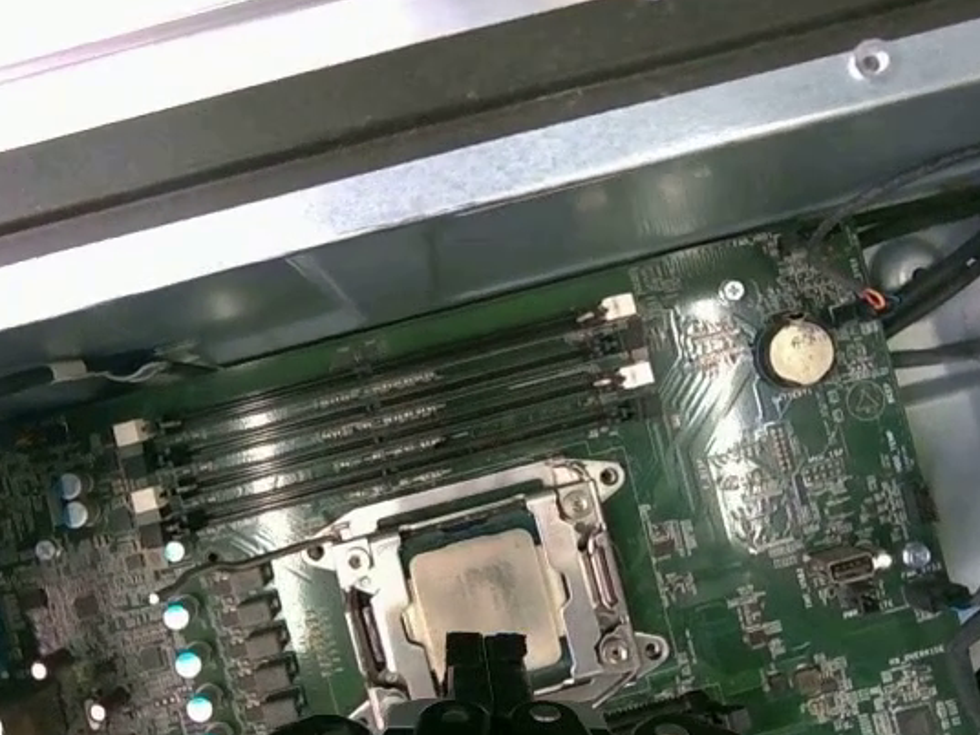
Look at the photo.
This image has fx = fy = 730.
Q1. Tell me how wide the coin battery is.
A1. 2.3 cm.

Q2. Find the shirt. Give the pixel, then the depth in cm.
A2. This photo doesn't show any shirt.

